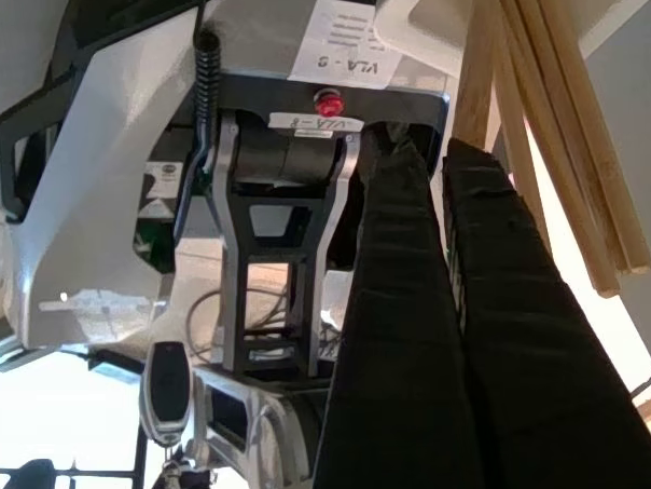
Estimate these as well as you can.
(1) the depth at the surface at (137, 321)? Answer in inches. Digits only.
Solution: 37.8
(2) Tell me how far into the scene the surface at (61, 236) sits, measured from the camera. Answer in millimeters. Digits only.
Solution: 796
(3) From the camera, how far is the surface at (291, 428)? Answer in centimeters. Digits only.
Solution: 52.5
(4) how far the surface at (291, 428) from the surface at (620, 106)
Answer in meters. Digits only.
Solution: 0.367
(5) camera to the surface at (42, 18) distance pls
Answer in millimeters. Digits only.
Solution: 840
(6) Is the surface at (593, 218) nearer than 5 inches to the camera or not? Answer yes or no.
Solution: No
